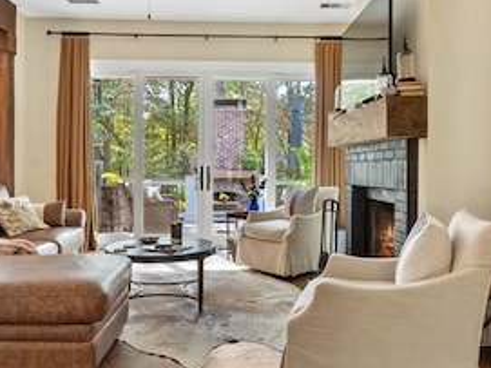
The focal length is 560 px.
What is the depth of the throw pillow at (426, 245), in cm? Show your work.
Opposite edges: (424, 215), (424, 280)
Actual size ≈ 27.6 cm
Size in pixels = 280 − 215 = 65 px
Distance from the camera = focal length × actual size ÷ size in pixels = 560 × 27.6 ÷ 65 = 237.8 cm
